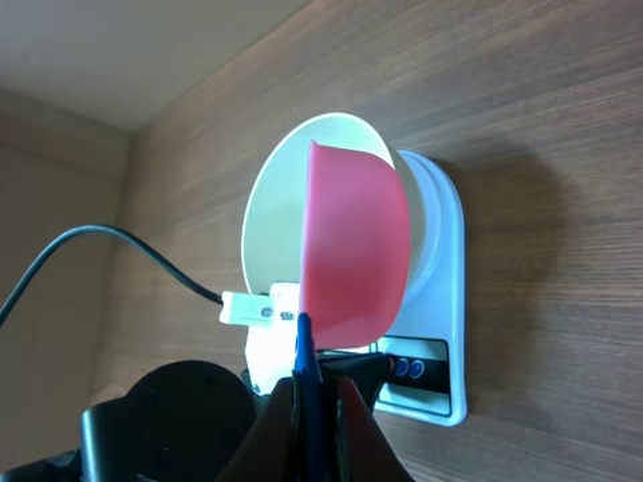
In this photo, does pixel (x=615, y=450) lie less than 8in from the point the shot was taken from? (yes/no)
No.
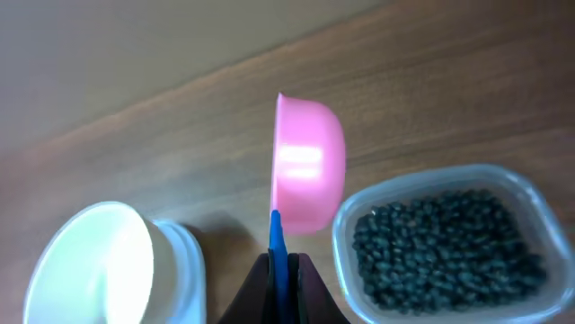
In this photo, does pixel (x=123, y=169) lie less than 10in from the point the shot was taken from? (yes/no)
No.
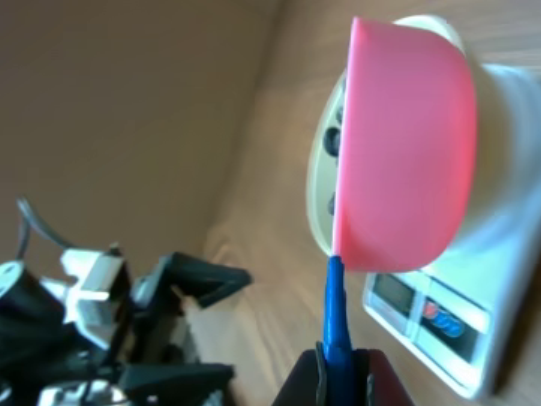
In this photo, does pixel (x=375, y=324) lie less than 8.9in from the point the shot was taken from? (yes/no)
No.
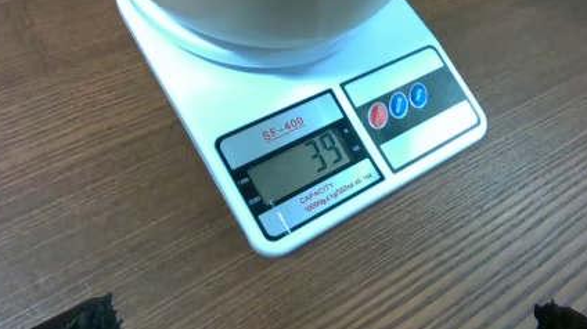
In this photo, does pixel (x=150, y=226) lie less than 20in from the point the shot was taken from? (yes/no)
Yes.
